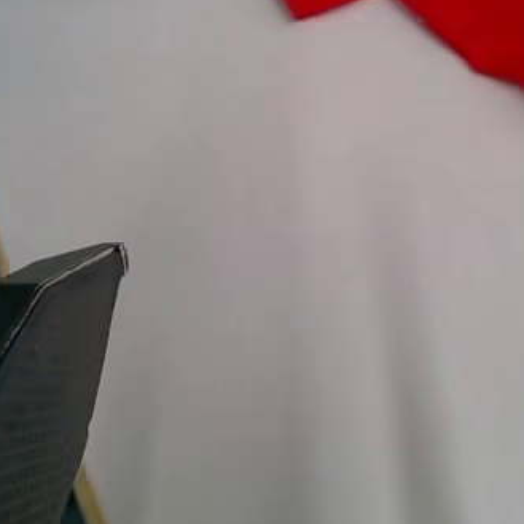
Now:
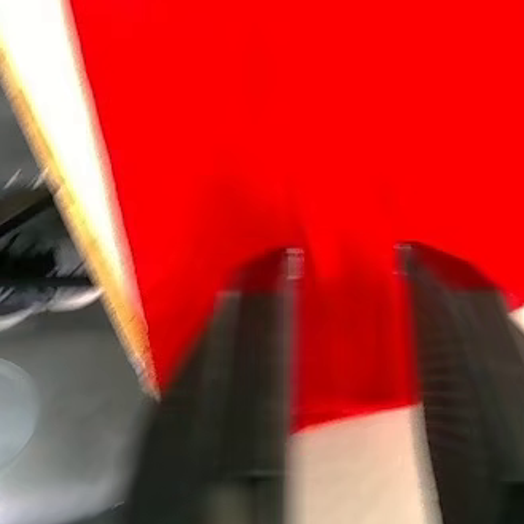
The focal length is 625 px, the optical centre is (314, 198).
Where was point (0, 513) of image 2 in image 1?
out of view
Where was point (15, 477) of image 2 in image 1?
out of view
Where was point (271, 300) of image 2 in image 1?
on the gripper
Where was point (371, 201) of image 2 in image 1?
out of view
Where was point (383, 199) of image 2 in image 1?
out of view
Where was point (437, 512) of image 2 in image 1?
out of view
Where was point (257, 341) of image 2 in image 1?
on the gripper
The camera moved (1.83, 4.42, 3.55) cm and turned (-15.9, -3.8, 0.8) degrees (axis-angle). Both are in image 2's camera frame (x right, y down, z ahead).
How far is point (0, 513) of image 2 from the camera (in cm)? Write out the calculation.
Same point in image 1: out of view, so can't triangulate
Depth by eye ≈ 25.2 cm
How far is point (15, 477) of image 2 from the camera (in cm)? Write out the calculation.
Same point in image 1: out of view, so can't triangulate
Depth by eye ≈ 26.1 cm
